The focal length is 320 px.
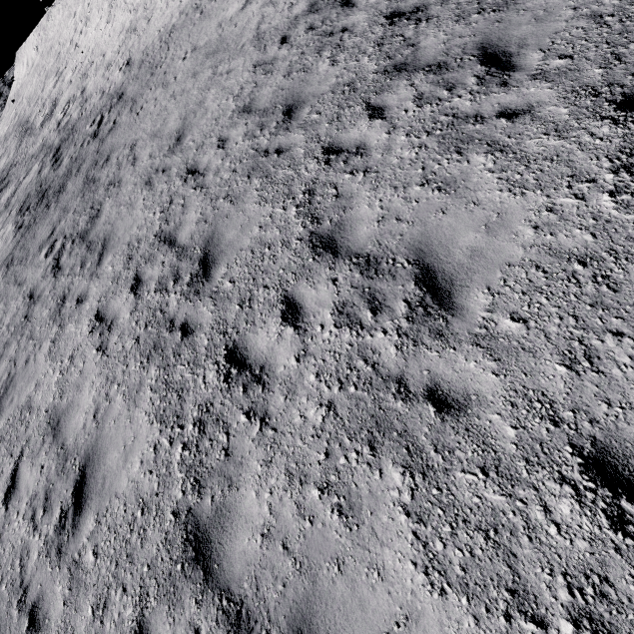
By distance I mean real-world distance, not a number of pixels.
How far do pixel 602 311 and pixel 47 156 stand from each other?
2269 cm

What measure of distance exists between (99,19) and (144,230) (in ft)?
96.7

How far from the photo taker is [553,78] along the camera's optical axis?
4386mm

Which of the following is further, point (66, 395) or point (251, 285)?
point (66, 395)

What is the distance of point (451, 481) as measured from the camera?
284 centimetres

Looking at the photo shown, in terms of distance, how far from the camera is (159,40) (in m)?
15.7

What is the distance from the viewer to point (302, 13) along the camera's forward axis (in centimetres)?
954

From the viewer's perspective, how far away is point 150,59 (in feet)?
49.5

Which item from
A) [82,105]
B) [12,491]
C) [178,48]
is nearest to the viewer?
[12,491]

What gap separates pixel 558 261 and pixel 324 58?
7.49 metres

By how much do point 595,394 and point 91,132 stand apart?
19.2 m

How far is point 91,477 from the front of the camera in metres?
4.78

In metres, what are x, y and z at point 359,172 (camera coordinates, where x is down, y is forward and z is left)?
(-2.38, 5.24, -0.70)

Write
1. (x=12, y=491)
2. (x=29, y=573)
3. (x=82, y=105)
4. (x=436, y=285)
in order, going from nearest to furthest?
(x=436, y=285), (x=29, y=573), (x=12, y=491), (x=82, y=105)

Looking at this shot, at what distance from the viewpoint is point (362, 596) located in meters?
2.75

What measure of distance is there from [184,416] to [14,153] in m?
28.2

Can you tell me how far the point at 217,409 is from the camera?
4.32m

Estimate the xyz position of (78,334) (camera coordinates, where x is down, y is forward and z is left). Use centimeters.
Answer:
(38, 684, 512)

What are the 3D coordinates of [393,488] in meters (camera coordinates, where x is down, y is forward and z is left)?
(1.61, 3.01, -0.72)

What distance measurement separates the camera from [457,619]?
2438 millimetres

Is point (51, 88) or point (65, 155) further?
point (51, 88)

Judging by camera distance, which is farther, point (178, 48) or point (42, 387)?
point (178, 48)

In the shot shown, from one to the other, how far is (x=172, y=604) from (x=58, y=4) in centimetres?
6187
